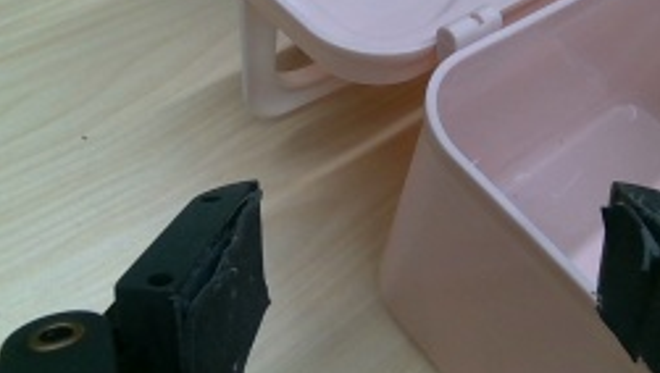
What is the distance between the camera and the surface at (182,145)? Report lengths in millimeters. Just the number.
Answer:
290
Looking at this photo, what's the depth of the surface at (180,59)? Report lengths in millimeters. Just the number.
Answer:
320
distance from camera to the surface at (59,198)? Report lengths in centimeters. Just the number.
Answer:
27.1
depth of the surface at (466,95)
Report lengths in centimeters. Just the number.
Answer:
17.7
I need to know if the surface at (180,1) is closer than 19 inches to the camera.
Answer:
yes
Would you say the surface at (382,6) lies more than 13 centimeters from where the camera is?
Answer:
yes
